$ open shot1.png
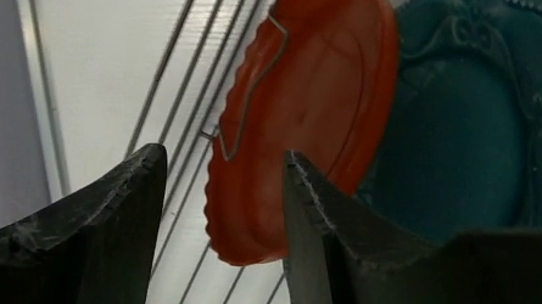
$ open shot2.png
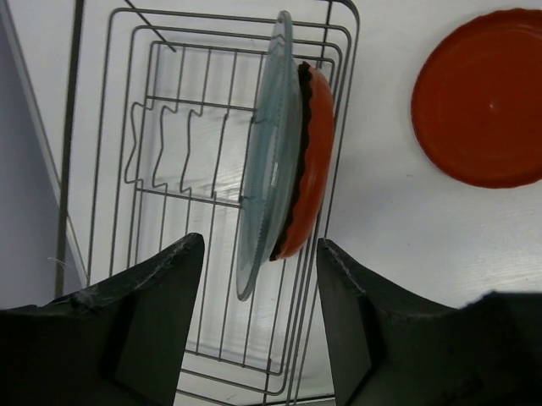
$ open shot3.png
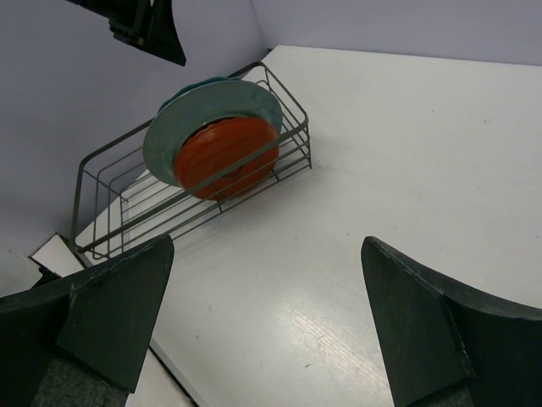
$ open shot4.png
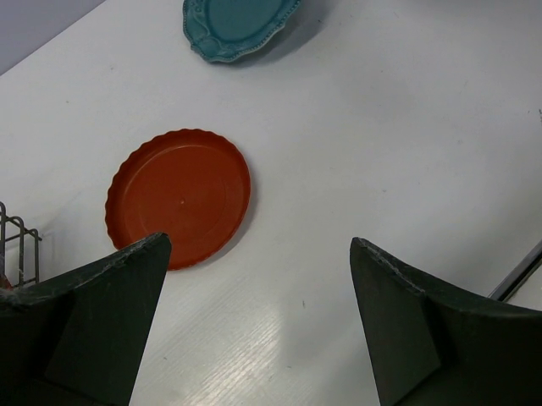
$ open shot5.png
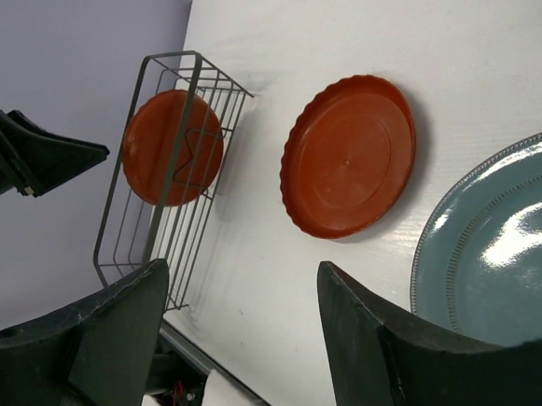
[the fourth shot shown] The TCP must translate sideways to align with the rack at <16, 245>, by 30.8cm to the left.
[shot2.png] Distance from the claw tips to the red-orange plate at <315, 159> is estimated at 9.1cm.
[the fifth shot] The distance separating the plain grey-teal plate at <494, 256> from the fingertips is 21.4cm.
